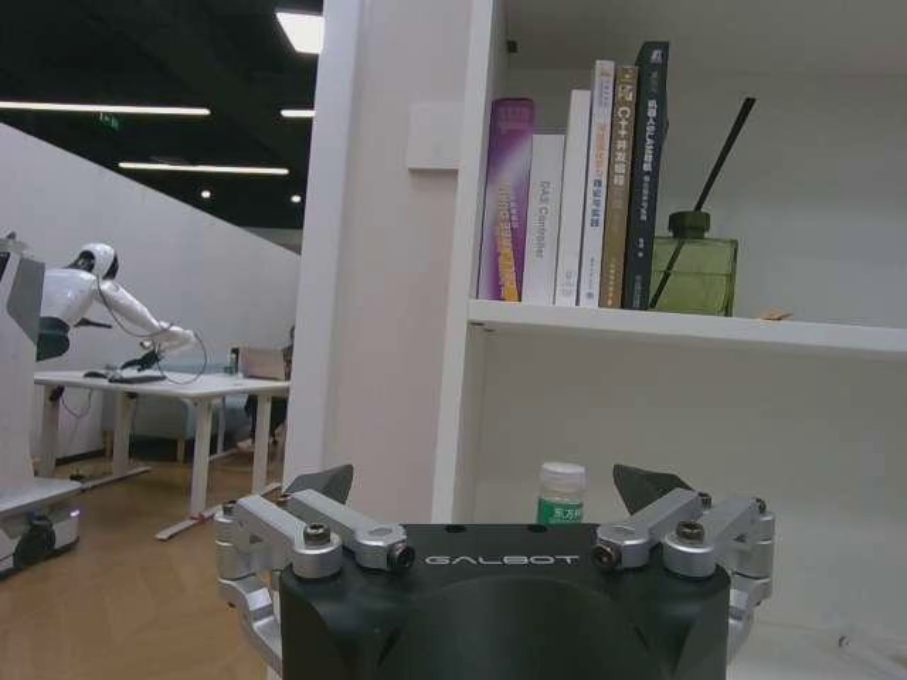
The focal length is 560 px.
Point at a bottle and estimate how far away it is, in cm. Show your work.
Location: (561, 480)
Edge pixels: (540, 491), (582, 495)
Size in the image = sqrt((582 - 540)^2 + (495 - 491)^2) = 42 px
True size ≈ 3.7 cm
Depth = focal length * true size / size in the image = 560 * 3.7 / 42 = 49.3 cm
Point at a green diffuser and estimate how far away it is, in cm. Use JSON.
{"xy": [695, 265], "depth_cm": 56.6}
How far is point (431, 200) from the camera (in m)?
0.740
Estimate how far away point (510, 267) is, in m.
0.537
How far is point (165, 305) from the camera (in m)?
4.381
